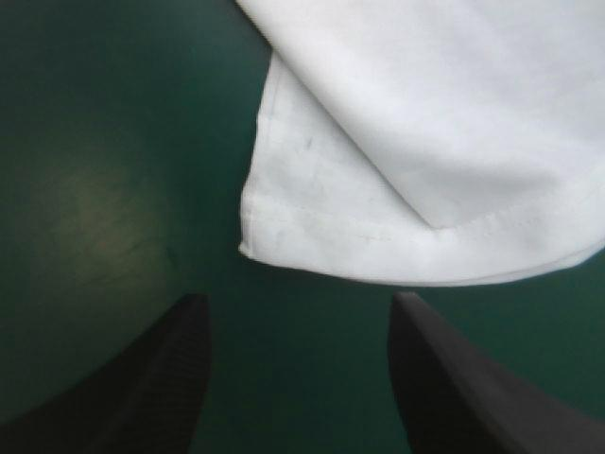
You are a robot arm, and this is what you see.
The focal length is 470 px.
[INFO] pixel (248, 130) depth from viewpoint: 16 cm
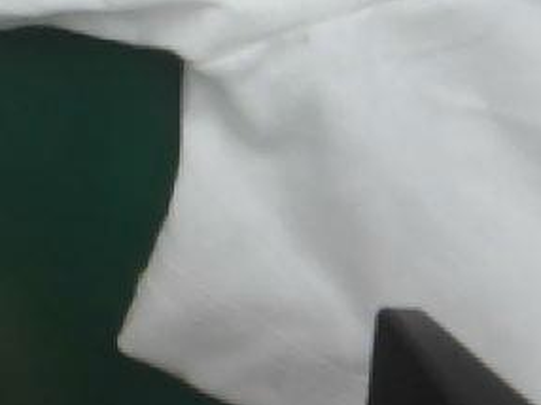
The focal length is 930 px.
[INFO] pixel (133, 371) depth from viewpoint: 18 cm
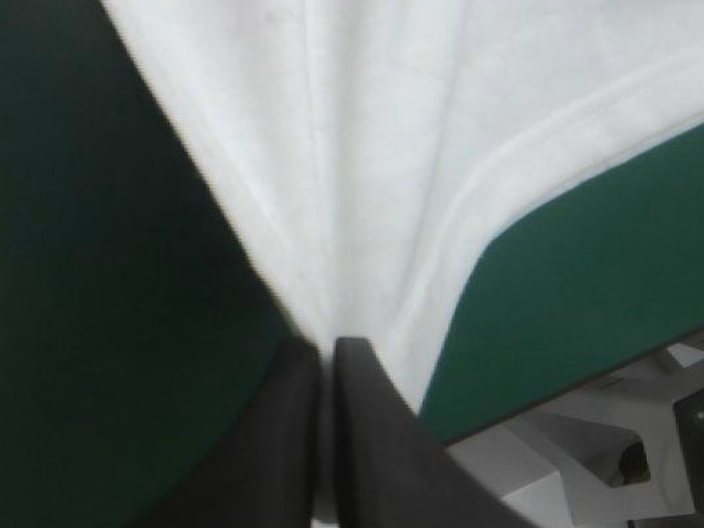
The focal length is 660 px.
[INFO] pixel (596, 230) depth from viewpoint: 21 cm
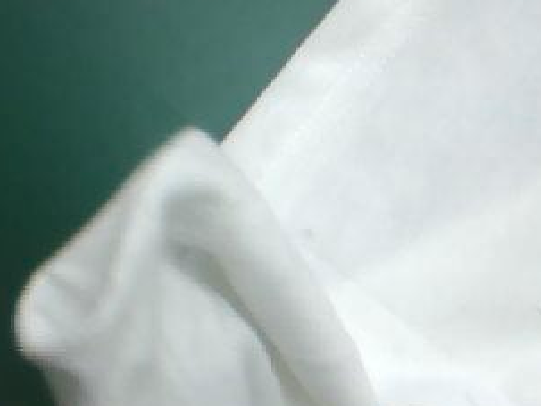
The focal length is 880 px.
[INFO] pixel (111, 118) depth from viewpoint: 24 cm
